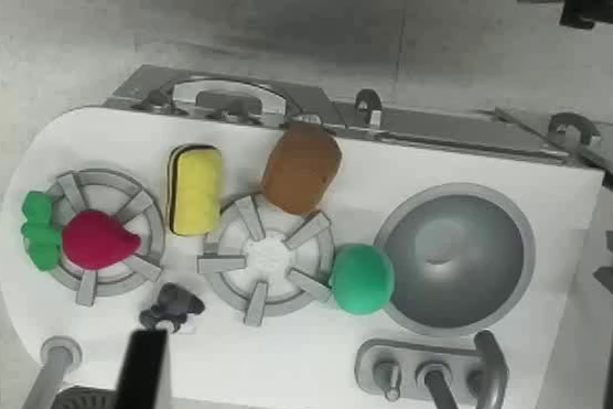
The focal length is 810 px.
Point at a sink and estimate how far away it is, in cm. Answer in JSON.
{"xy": [469, 256], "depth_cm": 81.3}
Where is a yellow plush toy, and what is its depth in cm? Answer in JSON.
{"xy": [195, 192], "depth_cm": 74.5}
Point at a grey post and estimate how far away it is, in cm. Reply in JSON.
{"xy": [39, 395], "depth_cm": 79.4}
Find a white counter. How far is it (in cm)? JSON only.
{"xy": [248, 367], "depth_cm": 85.2}
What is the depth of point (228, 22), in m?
1.174
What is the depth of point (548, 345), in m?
0.834
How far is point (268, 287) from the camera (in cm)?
79.5
